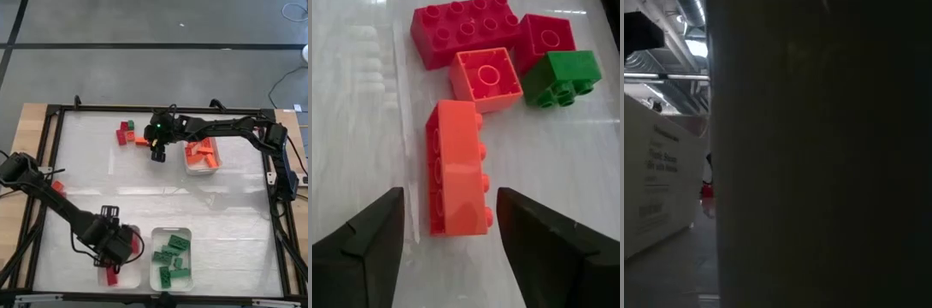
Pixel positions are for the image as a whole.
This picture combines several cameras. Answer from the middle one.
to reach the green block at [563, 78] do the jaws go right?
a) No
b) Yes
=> b
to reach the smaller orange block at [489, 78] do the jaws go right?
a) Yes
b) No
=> a
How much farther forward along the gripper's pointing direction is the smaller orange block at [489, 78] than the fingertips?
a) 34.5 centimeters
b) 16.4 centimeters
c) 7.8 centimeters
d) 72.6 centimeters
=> c
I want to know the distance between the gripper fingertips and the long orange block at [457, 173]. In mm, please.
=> 27 millimeters.
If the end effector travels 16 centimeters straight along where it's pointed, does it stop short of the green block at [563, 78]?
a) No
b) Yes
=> a
